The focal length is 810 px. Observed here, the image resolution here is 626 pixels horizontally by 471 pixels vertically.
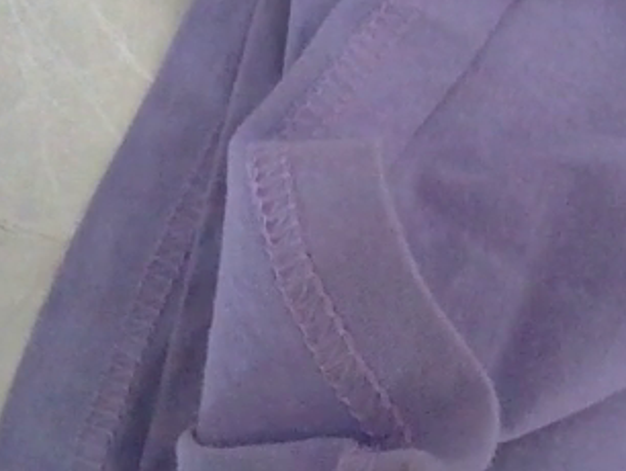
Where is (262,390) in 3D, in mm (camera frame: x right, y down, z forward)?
(-7, 23, 119)

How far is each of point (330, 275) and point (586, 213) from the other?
67mm

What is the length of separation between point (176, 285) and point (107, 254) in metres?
0.01

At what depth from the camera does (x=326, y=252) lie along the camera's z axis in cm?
12.1

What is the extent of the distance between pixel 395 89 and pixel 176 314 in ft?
0.20

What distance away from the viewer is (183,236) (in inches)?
6.30

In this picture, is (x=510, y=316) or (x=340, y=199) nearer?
(x=340, y=199)

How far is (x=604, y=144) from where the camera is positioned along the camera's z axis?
16.4 cm

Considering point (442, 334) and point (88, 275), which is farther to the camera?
point (88, 275)

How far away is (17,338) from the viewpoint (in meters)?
0.15

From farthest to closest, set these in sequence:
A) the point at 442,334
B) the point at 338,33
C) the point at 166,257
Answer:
the point at 166,257 → the point at 338,33 → the point at 442,334

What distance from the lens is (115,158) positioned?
159mm

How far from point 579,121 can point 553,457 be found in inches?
2.76

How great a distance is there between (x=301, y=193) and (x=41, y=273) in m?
0.06

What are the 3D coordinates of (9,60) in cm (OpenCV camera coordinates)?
(-5.6, -3.2, 15.7)

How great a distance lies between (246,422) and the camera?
4.76 inches

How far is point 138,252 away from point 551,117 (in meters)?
0.09

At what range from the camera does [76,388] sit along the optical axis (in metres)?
0.16

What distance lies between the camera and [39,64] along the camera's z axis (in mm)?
158

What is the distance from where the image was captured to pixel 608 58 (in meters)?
0.17

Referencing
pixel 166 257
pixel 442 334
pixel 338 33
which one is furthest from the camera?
pixel 166 257

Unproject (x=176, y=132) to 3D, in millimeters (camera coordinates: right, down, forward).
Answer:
(-26, -20, 161)

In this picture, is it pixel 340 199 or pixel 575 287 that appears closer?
pixel 340 199
